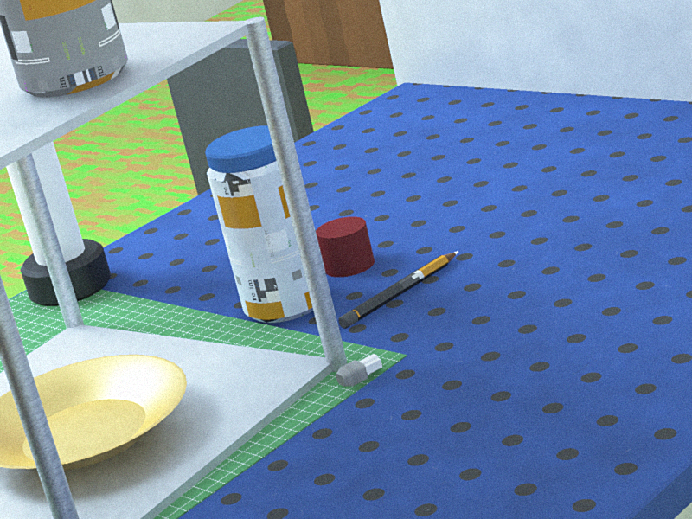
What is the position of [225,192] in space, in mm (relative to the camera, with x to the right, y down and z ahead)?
(-96, -53, 1333)

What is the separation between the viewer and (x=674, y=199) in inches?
56.53

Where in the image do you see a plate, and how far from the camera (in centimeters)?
[94,408], 127.7 centimeters

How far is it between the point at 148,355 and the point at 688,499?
48.6 centimetres

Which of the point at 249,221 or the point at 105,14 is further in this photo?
the point at 249,221

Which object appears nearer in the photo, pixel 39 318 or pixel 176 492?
pixel 176 492

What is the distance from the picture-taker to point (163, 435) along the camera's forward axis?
1.221m

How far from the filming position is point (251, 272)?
135.7cm

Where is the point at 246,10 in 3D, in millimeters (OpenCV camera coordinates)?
(-329, -819, 5539)

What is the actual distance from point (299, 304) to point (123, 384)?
0.164 meters

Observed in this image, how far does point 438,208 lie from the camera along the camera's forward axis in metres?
1.535

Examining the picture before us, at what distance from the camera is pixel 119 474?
46.50 inches

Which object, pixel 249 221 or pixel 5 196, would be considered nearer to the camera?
pixel 249 221

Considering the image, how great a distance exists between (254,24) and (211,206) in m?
0.521

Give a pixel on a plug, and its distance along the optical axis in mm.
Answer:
(357, 370), 1239 mm

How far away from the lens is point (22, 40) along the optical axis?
42.70 inches

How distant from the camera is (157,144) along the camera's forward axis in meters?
4.402

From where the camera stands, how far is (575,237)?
1.407 metres

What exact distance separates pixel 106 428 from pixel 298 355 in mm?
158
